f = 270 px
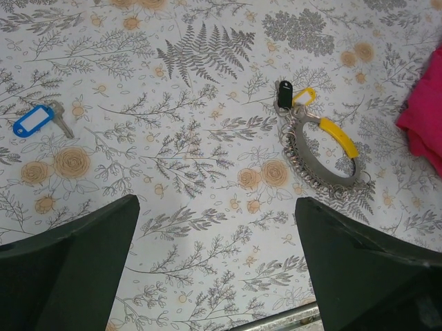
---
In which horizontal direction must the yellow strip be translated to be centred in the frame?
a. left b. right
a
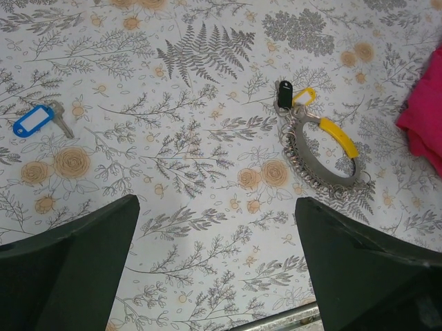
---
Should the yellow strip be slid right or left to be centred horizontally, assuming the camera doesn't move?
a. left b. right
a
